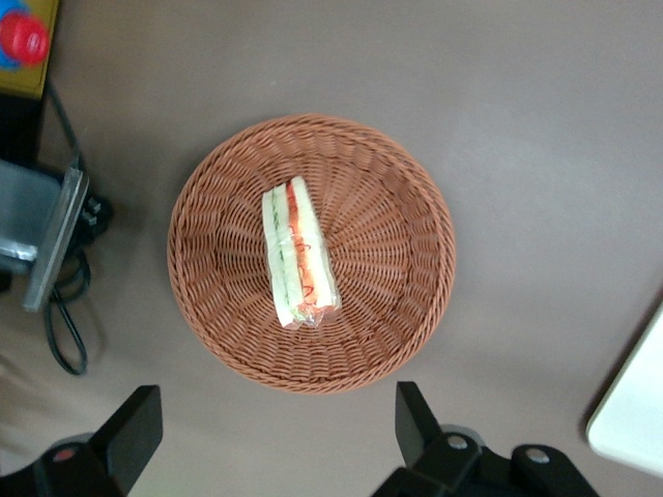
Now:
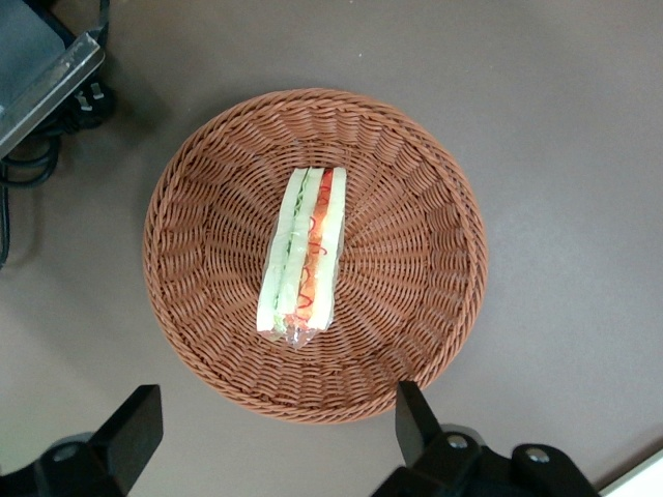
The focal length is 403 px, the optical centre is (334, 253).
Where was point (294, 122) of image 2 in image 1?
[246, 159]
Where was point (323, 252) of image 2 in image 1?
[308, 247]
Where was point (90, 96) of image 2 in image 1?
[91, 209]
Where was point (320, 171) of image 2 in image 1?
[283, 186]
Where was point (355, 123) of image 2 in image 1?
[292, 138]
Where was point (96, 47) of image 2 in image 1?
[81, 172]
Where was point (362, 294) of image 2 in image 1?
[361, 266]
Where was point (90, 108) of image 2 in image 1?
[95, 218]
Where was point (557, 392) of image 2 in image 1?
[562, 275]
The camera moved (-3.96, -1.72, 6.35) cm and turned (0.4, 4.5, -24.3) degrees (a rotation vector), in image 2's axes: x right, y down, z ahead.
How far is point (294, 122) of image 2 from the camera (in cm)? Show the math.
Same point in image 1: (246, 159)
Lens distortion: small
With the camera's turn undone = (246, 159) rotated by (-0.4, -4.5, 24.3) degrees = (260, 125)
Parallax in x = 260 - 294 = -34 px
Pixels from centre = 260 - 334 = -74 px
Depth = (focal length * move right - pixels from centre * move ahead) / parallax = (403 * (-3.96) - (-74) * 6.35) / (-34) = (-1595.88 - (-469.9)) / (-34) = -1125.98 / (-34) = 33.1 cm
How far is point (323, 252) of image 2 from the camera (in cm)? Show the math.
Same point in image 1: (308, 247)
Lens distortion: small
With the camera's turn undone = (308, 247) rotated by (-0.4, -4.5, 24.3) degrees = (281, 233)
Parallax in x = 281 - 323 = -42 px
Pixels from centre = 281 - 334 = -53 px
Depth = (focal length * move right - pixels from centre * move ahead) / parallax = (403 * (-3.96) - (-53) * 6.35) / (-42) = (-1595.88 - (-336.55)) / (-42) = -1259.33 / (-42) = 30.0 cm
